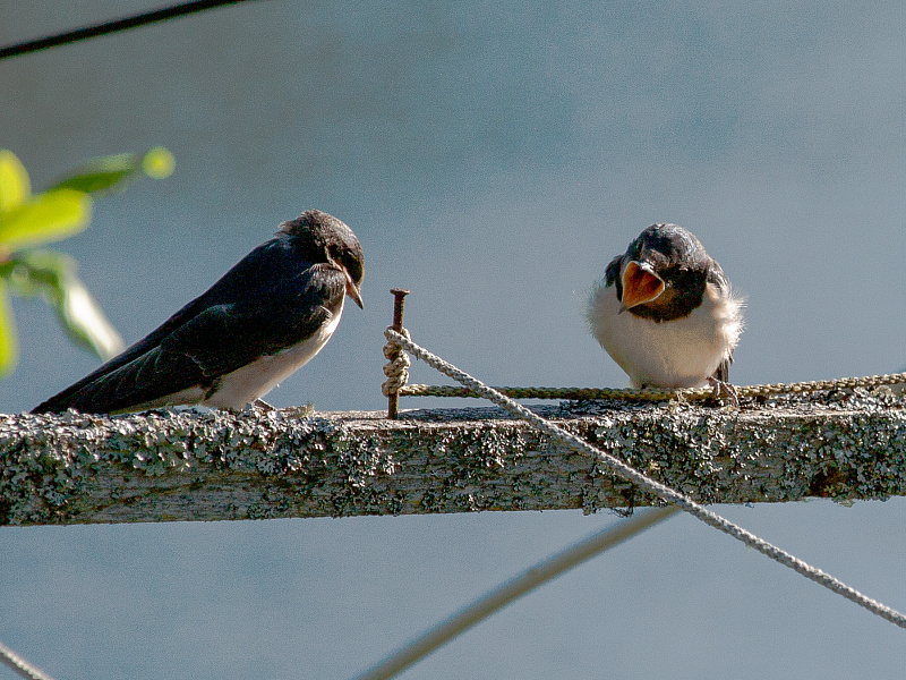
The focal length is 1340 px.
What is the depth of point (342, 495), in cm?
42.7
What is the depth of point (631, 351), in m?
0.615
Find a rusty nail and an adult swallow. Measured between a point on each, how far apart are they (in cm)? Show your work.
Rusty nail: at (399, 329), depth ≈ 45.7 cm
Adult swallow: at (236, 328), depth ≈ 54.0 cm
Offset in the image plane ≈ 6.9 cm
Depth offset = 54.0 - 45.7 = 8.3 cm
Total distance = sqrt(offset in the image plane^2 + depth offset^2) = sqrt(6.9^2 + 8.3^2) = 10.8 cm
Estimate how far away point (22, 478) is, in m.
0.410
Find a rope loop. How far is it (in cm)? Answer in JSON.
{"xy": [395, 366], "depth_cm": 45.7}
